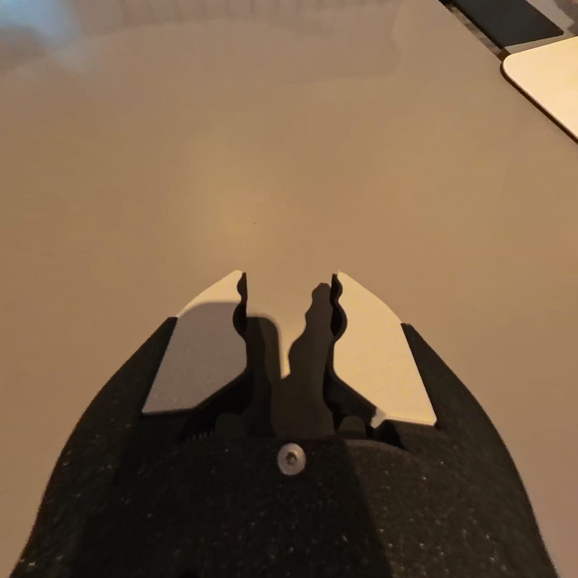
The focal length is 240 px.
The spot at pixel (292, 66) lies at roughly 24.7 cm from the camera.
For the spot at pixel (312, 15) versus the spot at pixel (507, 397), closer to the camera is the spot at pixel (507, 397).
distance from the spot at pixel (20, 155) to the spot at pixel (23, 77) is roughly 10.0 cm
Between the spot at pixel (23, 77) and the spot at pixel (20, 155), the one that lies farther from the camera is the spot at pixel (23, 77).
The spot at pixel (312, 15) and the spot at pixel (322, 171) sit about 22.9 cm from each other.
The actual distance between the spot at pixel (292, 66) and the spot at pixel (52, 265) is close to 28.0 cm.
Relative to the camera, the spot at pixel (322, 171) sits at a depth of 20.3 cm.
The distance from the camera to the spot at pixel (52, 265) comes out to 16.4 cm.
